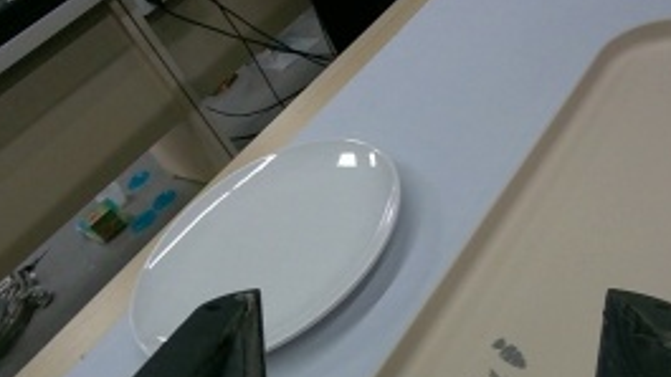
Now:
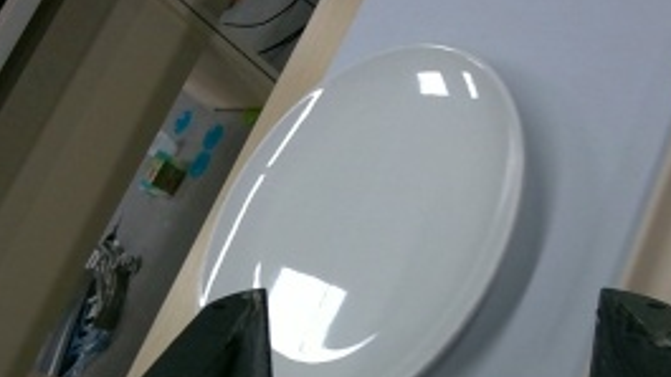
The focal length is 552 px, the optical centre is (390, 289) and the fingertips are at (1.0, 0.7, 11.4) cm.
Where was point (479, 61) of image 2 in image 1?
[381, 150]
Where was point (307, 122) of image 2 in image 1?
[259, 174]
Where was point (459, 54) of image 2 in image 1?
[370, 144]
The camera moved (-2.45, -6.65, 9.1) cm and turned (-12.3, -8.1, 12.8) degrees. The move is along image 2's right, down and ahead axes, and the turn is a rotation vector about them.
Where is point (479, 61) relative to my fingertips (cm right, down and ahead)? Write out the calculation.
Match in image 1: (381, 150)
Lens distortion: small
Without the rotation = (381, 150) rotated by (12.3, 8.1, -12.8) degrees = (414, 12)
Parallax in x = 414 - 479 = -65 px
Pixels from centre = 414 - 390 = 24 px
Depth = (focal length * move right - pixels from centre * move ahead) / parallax = (552 * (-2.45) - 24 * 9.1) / (-65) = (-1352.4 - 218.4) / (-65) = -1570.8 / (-65) = 24.2 cm
Right of the camera = (x - centre x) * depth / focal length = (479 - 390) * 24.2 / 552 = 3.9 cm
Down from the camera = (y - centre y) * depth / focal length = (61 - 289) * 24.2 / 552 = -10.0 cm
From the fingertips = (right, down, depth) - fingertips = (3.9, -10.0, 24.2) - (1.0, 0.7, 11.4) = (2.9, -10.7, 12.8) cm
Is that point where the fingertips would close? no
